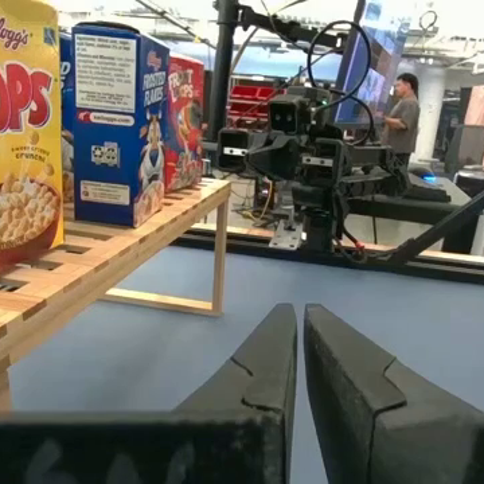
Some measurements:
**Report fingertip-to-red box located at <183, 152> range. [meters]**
about 0.31 m

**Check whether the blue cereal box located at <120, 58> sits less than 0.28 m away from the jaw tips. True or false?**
true

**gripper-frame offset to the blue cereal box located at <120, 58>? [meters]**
0.09 m to the left; 0.07 m up; 0.18 m forward

